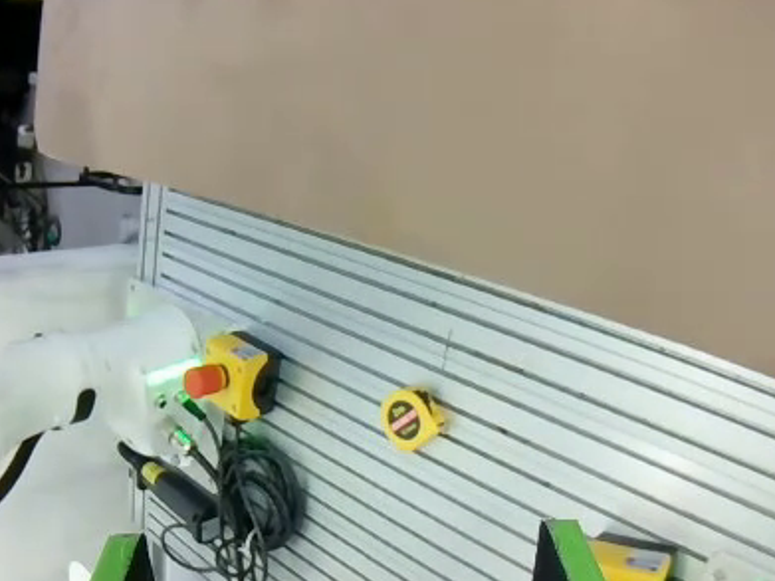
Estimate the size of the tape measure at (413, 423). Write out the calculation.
Real span ≈ 5.6 cm
Edge pixels: (394, 394), (426, 442)
Span in the image = √((426 - 394)² + (442 - 394)²) = 58 px
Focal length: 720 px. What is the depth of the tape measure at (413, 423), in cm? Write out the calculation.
Distance = focal length · real span / span in the image = 720 · 5.6 / 58 = 69.5 cm
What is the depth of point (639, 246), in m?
0.40
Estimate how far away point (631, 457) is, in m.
0.56
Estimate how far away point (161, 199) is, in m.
0.95
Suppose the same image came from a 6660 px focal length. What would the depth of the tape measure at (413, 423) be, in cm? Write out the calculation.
Distance = focal length · real span / span in the image = 6660 · 5.6 / 58 = 643.0 cm
